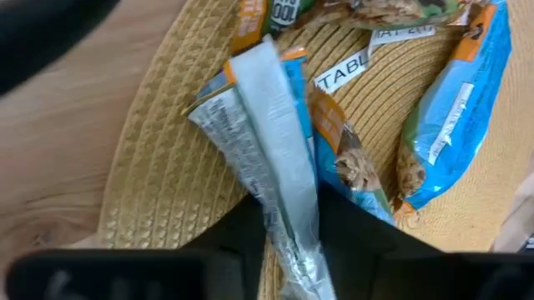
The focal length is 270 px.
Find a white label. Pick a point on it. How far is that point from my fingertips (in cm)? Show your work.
Where the fingertips would meet: pixel (294, 200), depth ≈ 11.0 cm
White label: pixel (442, 141), depth ≈ 12.5 cm
Forward = object depth - fingertip depth = 12.5 - 11.0 = 1.5 cm
Right of the fingertips ≈ 7.1 cm
Down from the fingertips ≈ -2.5 cm
Distance = √(forward² + right² + down²) = √(1.5² + 7.1² + (-2.5)²) = 7.7 cm
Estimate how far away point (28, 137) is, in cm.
6.8
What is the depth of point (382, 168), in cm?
13.9
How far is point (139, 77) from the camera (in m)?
0.075
